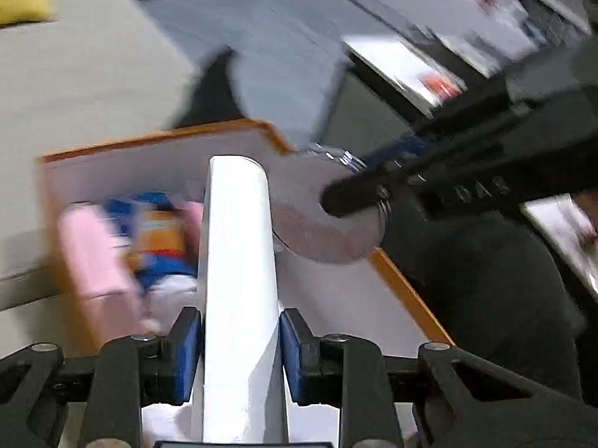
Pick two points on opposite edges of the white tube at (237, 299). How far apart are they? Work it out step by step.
Actual size ≈ 2.4 cm
Edges: (200, 300), (277, 298)
Size in the image = √((277 − 200)² + (300 − 298)²) = 77 px
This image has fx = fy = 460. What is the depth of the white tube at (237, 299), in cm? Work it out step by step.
Distance from the camera = focal length × actual size / size in the image = 460 × 2.4 / 77 = 14.3 cm
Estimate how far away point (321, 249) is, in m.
0.228
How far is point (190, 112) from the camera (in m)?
0.598
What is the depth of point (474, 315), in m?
0.349
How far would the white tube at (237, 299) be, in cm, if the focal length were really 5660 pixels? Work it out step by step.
Distance from the camera = focal length × actual size / size in the image = 5660 × 2.4 / 77 = 176.4 cm
